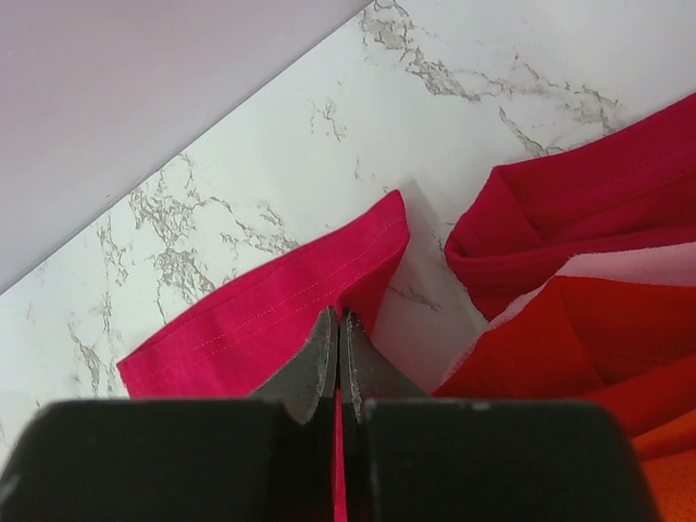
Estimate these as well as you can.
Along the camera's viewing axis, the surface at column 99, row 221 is 270 mm out.
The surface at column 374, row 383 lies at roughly 85 mm from the camera.
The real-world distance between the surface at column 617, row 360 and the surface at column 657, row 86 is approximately 92 mm.
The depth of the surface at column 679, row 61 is 134 mm.
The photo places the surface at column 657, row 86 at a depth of 136 mm.
